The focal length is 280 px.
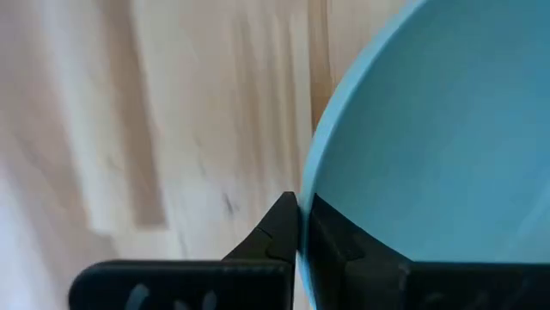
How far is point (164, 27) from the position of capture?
0.140 metres

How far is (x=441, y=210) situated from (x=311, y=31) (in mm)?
112

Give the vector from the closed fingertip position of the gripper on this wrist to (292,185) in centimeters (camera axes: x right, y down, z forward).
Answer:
(-0.1, -0.2, 5.5)

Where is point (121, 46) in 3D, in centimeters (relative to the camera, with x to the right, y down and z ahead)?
(-7.9, -5.6, 14.0)

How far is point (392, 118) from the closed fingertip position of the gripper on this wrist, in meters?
0.050

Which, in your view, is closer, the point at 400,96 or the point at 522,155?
the point at 400,96

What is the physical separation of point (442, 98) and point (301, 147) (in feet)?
0.242

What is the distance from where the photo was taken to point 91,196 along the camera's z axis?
0.514ft

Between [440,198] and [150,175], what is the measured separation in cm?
15.3

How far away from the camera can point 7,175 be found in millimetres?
150

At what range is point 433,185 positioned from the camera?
0.131 meters

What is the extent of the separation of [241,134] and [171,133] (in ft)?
0.126

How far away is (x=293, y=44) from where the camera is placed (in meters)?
0.147

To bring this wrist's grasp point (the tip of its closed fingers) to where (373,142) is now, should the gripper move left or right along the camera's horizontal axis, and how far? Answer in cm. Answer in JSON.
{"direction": "right", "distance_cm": 2.9}

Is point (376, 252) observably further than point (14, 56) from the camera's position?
No

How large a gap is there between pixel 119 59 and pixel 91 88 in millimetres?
21

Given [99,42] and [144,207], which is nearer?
[99,42]

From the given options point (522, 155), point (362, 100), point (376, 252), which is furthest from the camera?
point (522, 155)

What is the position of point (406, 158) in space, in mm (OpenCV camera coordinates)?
(57, 1, 121)

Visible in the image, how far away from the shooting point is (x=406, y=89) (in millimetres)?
107

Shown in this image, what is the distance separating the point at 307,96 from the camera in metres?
0.154

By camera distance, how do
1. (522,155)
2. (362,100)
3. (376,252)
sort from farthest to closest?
(522,155)
(362,100)
(376,252)

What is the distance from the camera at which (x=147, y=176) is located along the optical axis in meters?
0.157

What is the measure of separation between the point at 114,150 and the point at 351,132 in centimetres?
12.6

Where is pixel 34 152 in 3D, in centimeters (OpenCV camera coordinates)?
(-13.1, -0.3, 14.9)

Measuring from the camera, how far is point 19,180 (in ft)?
0.497

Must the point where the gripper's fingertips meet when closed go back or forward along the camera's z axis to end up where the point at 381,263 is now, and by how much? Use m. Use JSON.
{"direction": "back", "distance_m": 0.052}
